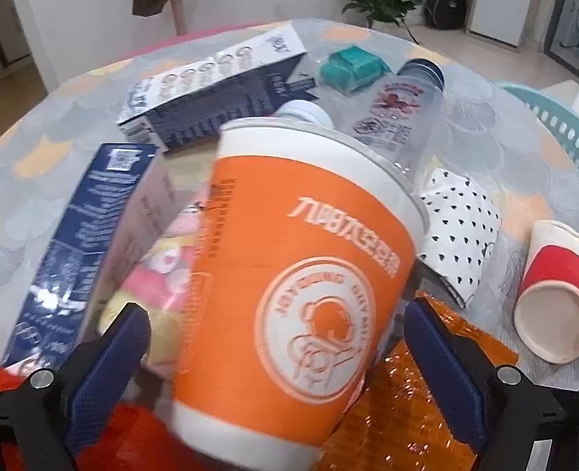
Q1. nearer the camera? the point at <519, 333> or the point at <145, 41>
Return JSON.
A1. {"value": "point at <519, 333>"}

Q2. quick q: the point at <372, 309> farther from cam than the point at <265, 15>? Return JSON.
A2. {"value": false}

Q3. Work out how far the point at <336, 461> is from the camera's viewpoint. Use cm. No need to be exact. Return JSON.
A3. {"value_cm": 11}

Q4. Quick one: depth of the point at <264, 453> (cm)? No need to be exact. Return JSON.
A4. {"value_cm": 8}

